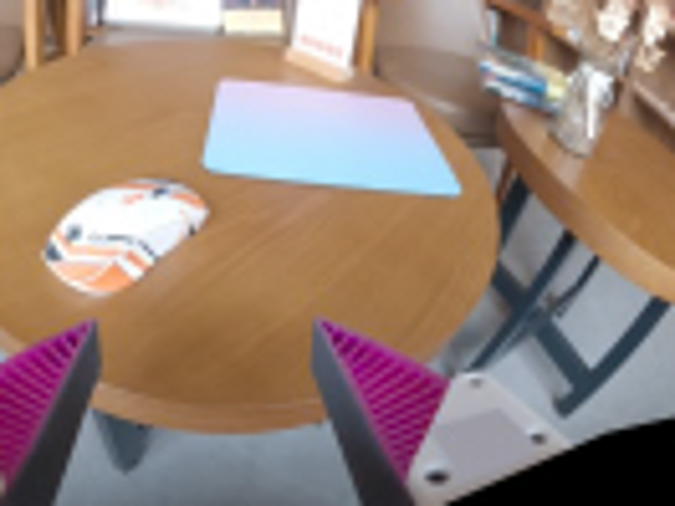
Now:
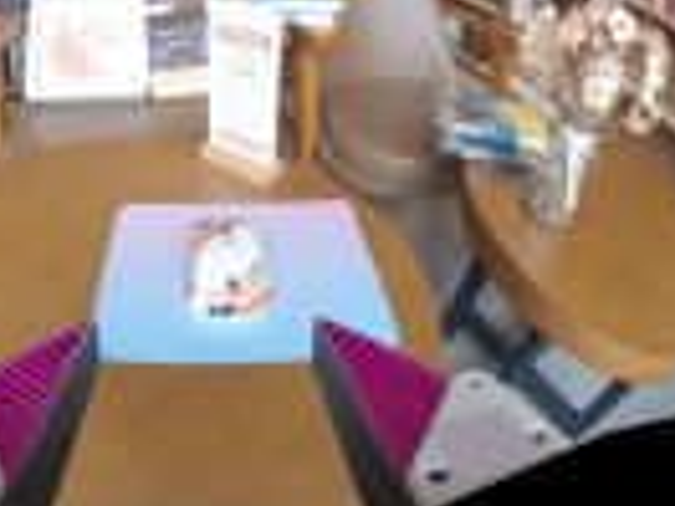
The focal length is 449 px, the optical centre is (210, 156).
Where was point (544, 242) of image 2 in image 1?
[570, 164]
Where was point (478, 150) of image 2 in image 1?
[513, 91]
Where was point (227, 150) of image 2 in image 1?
[308, 54]
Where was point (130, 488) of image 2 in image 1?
[247, 266]
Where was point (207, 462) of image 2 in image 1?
[315, 250]
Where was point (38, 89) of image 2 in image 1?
[117, 12]
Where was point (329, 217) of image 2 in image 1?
[395, 109]
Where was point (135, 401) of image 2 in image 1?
[248, 202]
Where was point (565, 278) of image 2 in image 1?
[587, 188]
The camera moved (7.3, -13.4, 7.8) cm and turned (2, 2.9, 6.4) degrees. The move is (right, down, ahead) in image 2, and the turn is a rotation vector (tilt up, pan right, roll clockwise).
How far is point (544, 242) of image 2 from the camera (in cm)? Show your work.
Same point in image 1: (570, 164)
Lens distortion: too large to triangulate
Depth ≈ 41.8 cm
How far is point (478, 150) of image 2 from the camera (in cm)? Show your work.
Same point in image 1: (513, 91)
Lens distortion: too large to triangulate
Depth ≈ 57.0 cm
